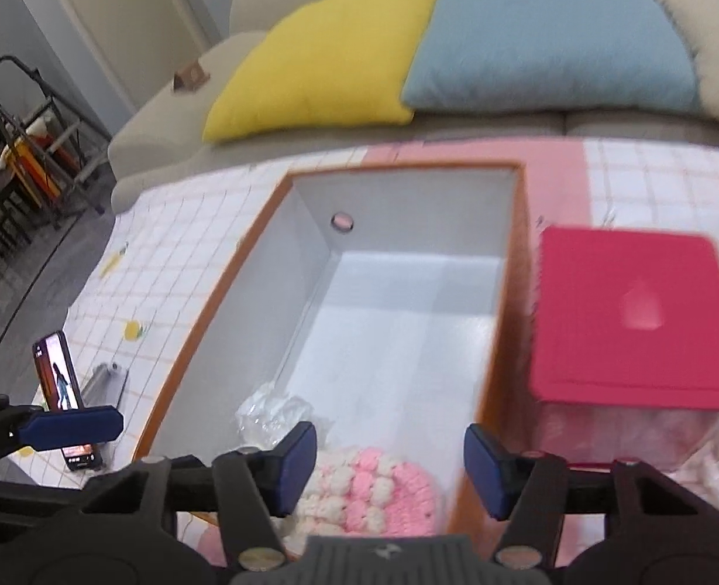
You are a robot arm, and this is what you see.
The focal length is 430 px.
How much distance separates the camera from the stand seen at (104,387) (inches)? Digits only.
18.9
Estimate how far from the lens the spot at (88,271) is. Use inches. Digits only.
65.7
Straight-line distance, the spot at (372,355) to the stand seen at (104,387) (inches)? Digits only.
14.0
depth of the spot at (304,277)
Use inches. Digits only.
17.2
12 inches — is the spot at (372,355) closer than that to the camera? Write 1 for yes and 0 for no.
0
